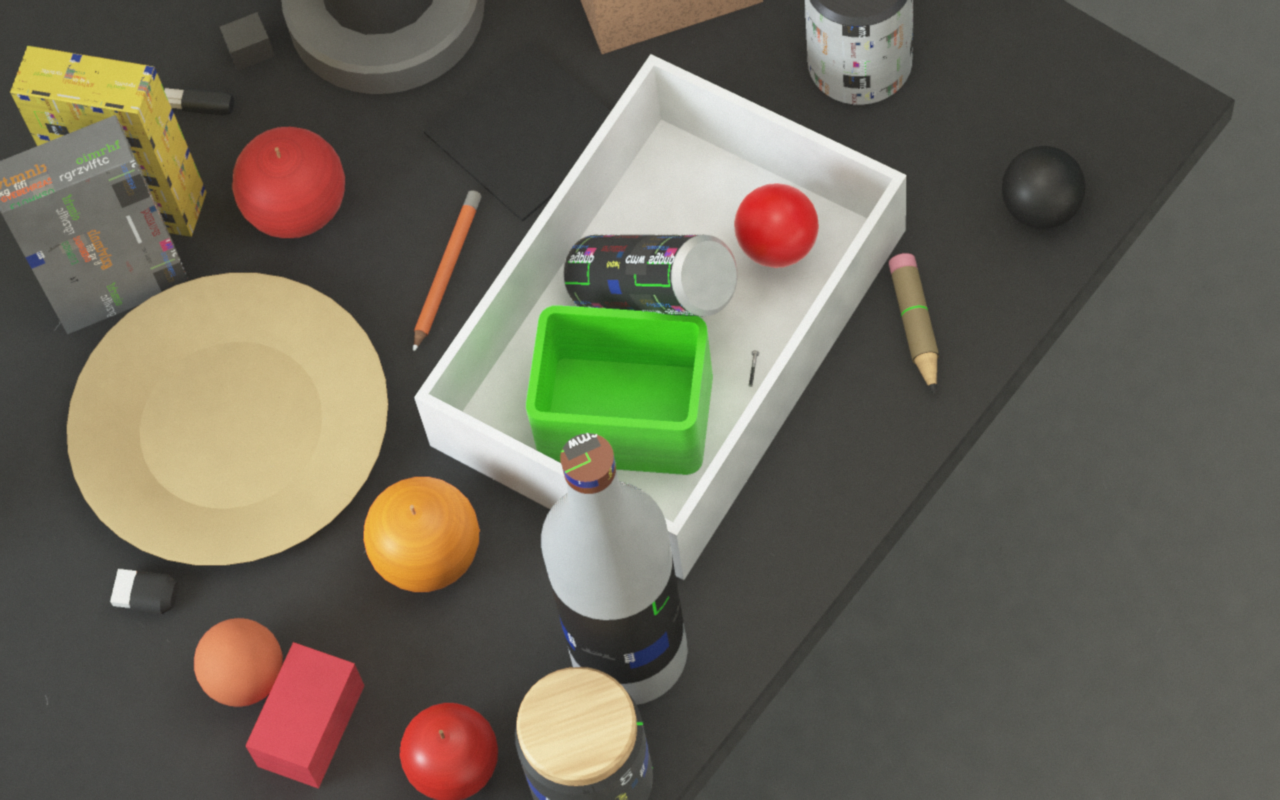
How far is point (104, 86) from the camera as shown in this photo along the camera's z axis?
1.951m

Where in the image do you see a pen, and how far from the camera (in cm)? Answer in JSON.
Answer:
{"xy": [446, 267], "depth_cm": 205.5}

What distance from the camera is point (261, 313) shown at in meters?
2.048

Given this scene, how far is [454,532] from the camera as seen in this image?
191.1cm

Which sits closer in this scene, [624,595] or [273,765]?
[624,595]

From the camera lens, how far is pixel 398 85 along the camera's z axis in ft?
6.952

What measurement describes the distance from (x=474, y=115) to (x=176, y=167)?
0.720 ft

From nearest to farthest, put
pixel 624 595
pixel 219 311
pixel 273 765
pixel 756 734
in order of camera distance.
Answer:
pixel 624 595
pixel 273 765
pixel 219 311
pixel 756 734

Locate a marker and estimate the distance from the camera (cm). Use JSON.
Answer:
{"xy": [915, 316], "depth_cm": 200.1}

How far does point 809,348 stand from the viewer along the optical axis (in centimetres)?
196.5

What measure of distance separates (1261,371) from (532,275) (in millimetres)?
915

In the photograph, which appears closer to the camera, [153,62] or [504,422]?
[504,422]

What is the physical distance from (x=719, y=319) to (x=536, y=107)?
217 mm

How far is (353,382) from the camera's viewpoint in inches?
79.44

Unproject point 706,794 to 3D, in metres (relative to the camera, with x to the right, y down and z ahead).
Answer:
(0.057, 0.338, 2.537)

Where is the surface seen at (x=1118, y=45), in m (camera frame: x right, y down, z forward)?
(0.339, -0.251, 2.103)

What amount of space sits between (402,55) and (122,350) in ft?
0.947

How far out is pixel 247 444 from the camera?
201.3 cm

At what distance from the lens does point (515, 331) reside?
2.033 metres
